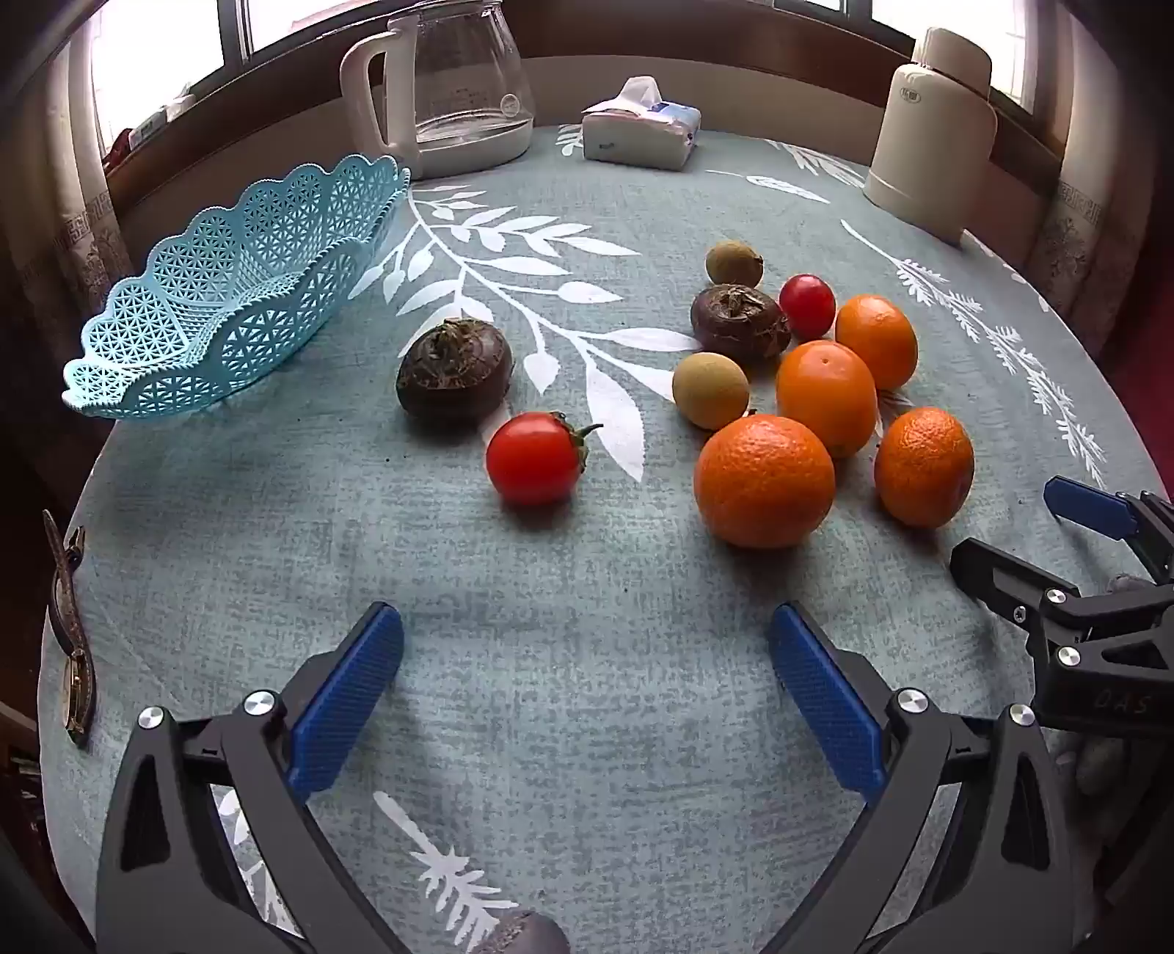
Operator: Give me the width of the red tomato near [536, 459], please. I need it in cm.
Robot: about 3 cm
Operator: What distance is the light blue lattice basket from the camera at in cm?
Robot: about 21 cm
